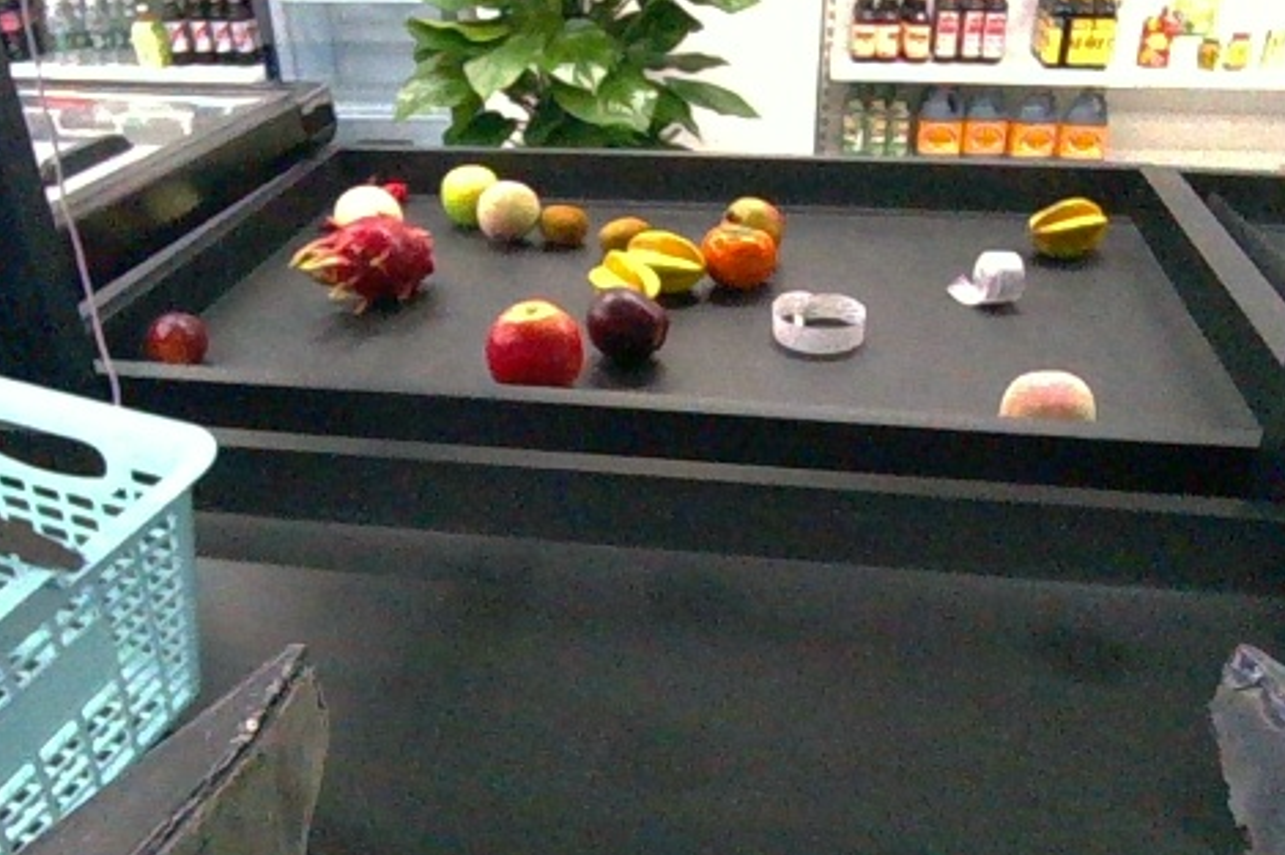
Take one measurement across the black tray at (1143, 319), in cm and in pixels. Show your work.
Actual size ≈ 116.4 cm
Edges: (145, 266), (1258, 336)
Size in pixels = sqrt((1258 - 145)^2 + (336 - 266)^2) = 1115 px
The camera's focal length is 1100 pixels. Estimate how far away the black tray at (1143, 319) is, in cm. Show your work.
Distance = focal length * actual size / size in pixels = 1100 * 116.4 / 1115 = 114.8 cm
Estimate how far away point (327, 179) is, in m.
1.586
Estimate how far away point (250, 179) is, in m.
1.463
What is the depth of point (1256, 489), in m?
0.832
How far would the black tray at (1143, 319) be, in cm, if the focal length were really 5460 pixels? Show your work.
Distance = focal length * actual size / size in pixels = 5460 * 116.4 / 1115 = 570.0 cm
